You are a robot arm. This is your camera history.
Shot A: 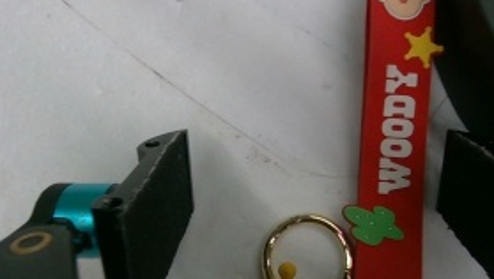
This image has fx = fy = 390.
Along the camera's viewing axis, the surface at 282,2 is 11.7 cm out.
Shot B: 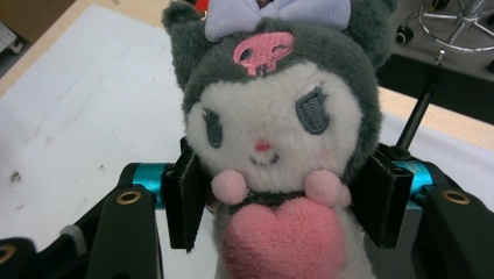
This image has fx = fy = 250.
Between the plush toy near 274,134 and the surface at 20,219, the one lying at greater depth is the surface at 20,219.
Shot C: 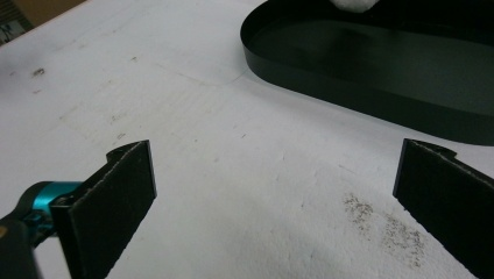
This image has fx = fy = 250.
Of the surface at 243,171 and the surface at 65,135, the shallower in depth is the surface at 243,171.
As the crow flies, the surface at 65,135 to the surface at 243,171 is 20.6 cm.
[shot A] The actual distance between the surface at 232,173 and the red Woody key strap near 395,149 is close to 4.4 cm.
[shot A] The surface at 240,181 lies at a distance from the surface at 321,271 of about 3.2 cm.
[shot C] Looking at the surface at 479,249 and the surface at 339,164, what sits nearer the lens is the surface at 479,249.
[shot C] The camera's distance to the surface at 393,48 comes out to 25.9 cm.
